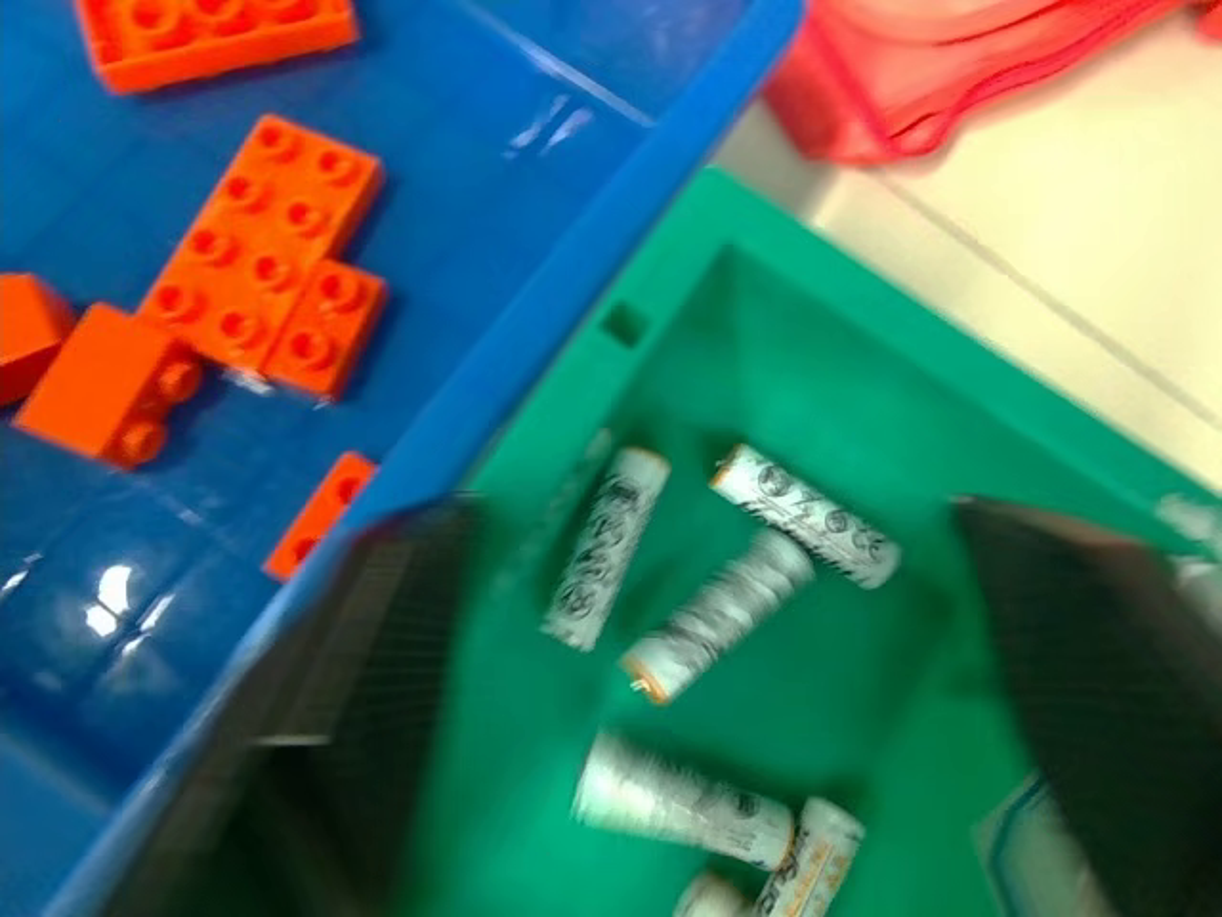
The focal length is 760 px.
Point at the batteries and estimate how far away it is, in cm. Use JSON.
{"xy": [713, 623], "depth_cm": 17.5}
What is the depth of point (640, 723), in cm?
17.7
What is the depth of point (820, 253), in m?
0.13
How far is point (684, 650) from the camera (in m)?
0.17
